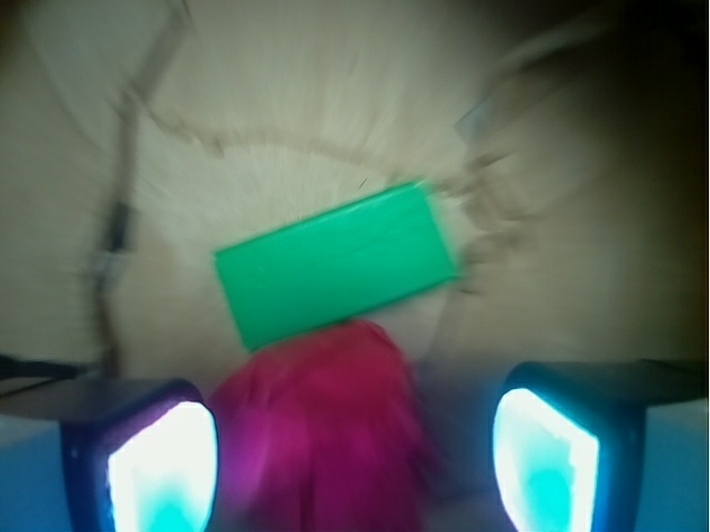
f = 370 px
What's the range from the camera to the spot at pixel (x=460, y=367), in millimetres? 108 mm.
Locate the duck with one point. Not in the image.
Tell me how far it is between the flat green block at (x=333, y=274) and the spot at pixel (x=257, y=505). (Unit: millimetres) 66 mm.
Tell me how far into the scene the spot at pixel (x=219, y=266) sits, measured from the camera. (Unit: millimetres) 99 mm.
